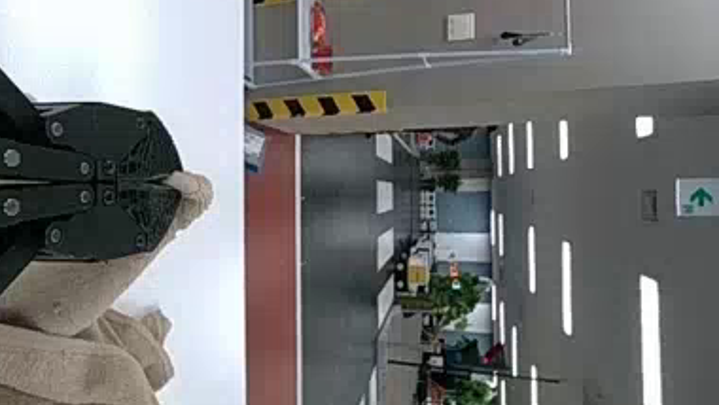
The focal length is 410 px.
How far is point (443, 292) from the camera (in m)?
8.68
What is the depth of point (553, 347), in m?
6.34
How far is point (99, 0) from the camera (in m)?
0.36
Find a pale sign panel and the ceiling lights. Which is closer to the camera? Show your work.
Pale sign panel: at (685, 186), depth ≈ 241.8 cm
Ceiling lights: at (651, 334), depth ≈ 329.0 cm
Comparison: 241.8 < 329.0
Answer: pale sign panel
